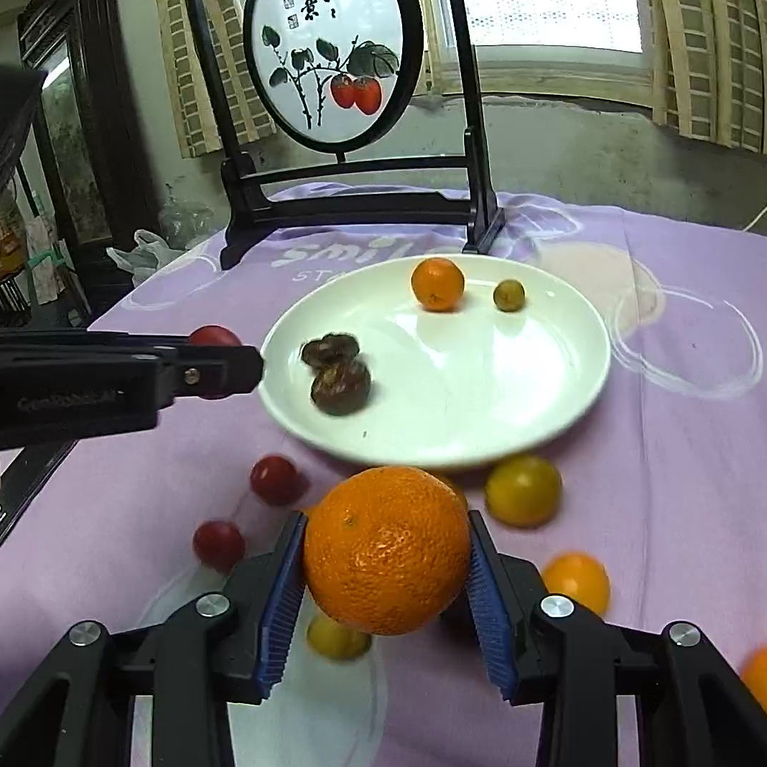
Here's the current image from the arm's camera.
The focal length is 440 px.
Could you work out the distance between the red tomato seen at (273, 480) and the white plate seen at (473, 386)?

about 149 mm

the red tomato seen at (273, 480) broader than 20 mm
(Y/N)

Y

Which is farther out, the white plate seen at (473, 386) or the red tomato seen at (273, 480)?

the white plate

